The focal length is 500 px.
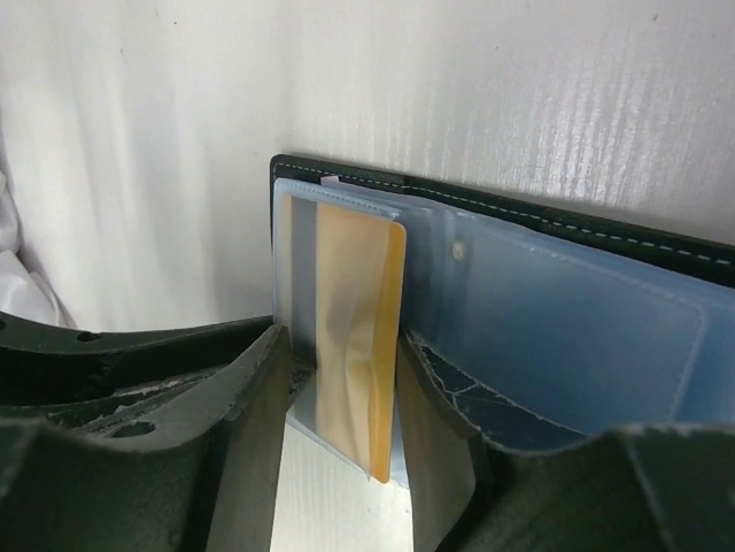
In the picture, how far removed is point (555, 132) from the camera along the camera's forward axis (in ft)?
0.367

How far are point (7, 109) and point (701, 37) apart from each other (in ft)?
1.580

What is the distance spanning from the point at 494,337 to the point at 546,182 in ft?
0.136

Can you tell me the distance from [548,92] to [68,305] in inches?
17.02

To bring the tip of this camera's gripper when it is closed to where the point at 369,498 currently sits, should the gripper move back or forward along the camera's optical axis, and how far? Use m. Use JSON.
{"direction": "forward", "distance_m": 0.043}

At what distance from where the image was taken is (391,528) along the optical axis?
18.7cm

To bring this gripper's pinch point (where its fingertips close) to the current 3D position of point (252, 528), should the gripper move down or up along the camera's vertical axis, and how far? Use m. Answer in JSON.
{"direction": "down", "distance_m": 0.028}

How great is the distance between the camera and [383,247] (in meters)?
0.138

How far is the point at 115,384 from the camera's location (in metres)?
0.181

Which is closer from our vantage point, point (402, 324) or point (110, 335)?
point (402, 324)

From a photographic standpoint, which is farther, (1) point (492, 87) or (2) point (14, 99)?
(2) point (14, 99)

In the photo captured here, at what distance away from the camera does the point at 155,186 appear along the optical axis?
0.249 meters

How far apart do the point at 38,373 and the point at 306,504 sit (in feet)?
0.412

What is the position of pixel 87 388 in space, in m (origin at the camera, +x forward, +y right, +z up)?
(0.178, -0.103, -0.041)

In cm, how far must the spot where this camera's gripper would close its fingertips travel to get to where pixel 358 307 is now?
0.9

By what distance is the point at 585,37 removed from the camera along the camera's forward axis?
4.06 inches

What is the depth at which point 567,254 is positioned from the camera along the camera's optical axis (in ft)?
0.378

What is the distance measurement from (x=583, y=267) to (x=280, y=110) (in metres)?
0.112

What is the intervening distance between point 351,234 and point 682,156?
81 millimetres

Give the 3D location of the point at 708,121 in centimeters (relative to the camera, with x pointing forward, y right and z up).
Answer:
(9.3, 6.2, 2.8)

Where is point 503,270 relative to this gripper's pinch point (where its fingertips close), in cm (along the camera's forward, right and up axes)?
(-2.3, 4.2, 1.9)

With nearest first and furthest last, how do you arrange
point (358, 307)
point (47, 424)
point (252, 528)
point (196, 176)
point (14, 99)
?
1. point (47, 424)
2. point (252, 528)
3. point (358, 307)
4. point (196, 176)
5. point (14, 99)

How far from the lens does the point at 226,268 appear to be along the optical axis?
0.222 meters

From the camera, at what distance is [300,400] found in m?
0.178

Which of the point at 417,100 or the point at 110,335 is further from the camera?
the point at 110,335

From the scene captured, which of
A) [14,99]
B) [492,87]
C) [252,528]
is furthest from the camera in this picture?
[14,99]

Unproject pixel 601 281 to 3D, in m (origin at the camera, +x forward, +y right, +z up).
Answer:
(0.112, 0.052, -0.001)
